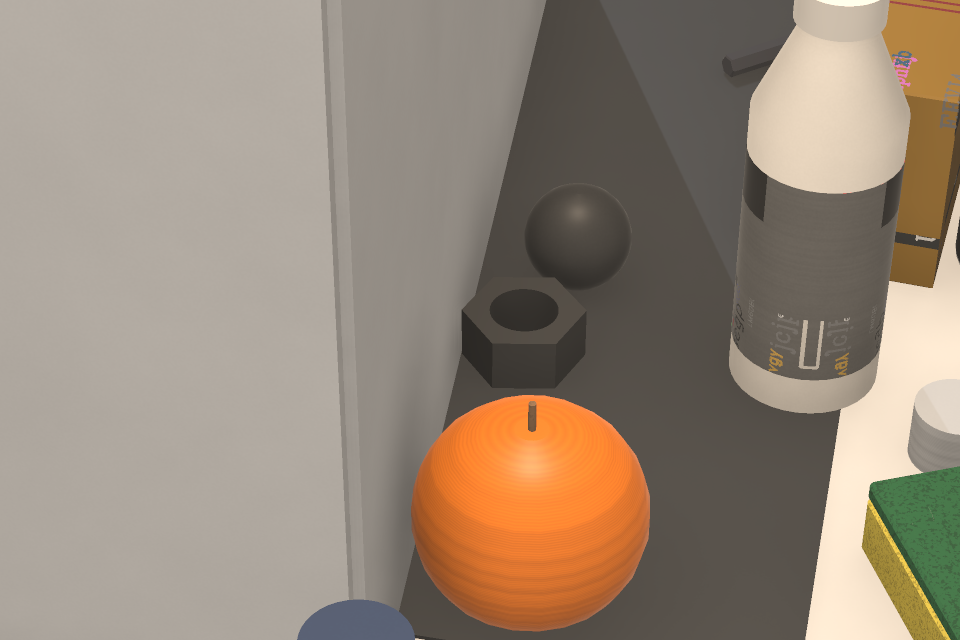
is the camera less than 60 inches away from the nut seen at (523, 332)
Format: JSON
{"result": true}
Judging from the image, how far is the nut seen at (523, 332) from the surface at (597, 283)? (Unit: inches) Format: JSON
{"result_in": 2.0}
Which has the larger distance to the camera, the surface at (389, 537) or the surface at (498, 388)? Format: JSON
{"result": "surface at (498, 388)"}
I need the actual distance from the surface at (389, 537) to the bottle seen at (819, 211), not the on-screen one. (Unit: inches) Format: JSON
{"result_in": 7.1}
Based on this photo, what's the distance between the surface at (498, 388) and the surface at (833, 392)? (Unit: inches) Format: JSON
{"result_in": 4.6}
Would the surface at (833, 392) be more than 22 inches from the camera in this shot? Format: JSON
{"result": true}
